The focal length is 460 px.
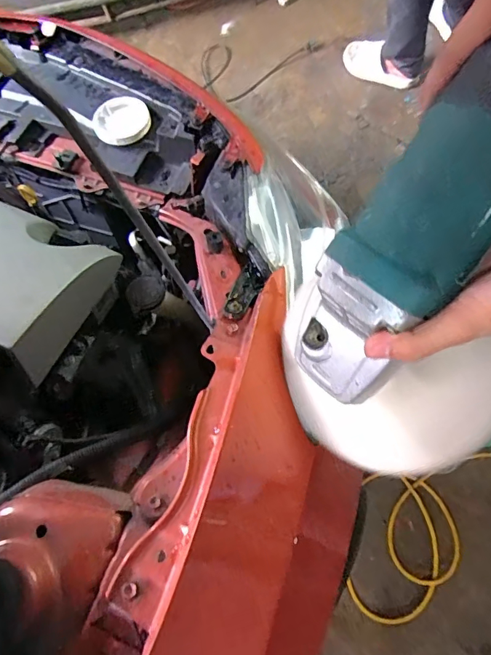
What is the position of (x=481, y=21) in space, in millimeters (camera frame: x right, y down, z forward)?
(137, -178, 265)

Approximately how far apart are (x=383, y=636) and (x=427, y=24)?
1782 millimetres

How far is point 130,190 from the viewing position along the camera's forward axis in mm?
771

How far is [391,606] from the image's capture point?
1100 millimetres

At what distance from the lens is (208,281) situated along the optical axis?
581 mm

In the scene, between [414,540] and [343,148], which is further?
[343,148]

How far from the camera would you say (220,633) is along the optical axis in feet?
1.217

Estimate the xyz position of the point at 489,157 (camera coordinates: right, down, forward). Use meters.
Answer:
(0.142, -0.099, 0.266)

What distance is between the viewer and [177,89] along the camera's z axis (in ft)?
2.507

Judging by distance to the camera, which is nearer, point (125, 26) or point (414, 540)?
point (414, 540)

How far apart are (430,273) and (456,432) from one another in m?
0.158

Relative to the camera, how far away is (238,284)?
0.550 metres

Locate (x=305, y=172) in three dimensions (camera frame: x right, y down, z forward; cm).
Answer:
(8.8, -22.7, 66.8)

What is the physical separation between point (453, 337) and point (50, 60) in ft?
2.904

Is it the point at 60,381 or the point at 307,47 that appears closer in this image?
the point at 60,381

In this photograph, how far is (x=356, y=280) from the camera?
301mm

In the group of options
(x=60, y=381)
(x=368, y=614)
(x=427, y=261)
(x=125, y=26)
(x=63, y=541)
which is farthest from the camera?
(x=125, y=26)

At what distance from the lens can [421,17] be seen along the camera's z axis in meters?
1.434

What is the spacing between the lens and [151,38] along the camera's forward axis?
1.681 metres

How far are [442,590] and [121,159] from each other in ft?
3.922

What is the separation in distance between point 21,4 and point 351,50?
1.111m

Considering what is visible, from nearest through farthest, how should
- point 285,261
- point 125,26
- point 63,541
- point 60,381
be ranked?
point 63,541, point 285,261, point 60,381, point 125,26

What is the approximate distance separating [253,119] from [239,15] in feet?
1.555
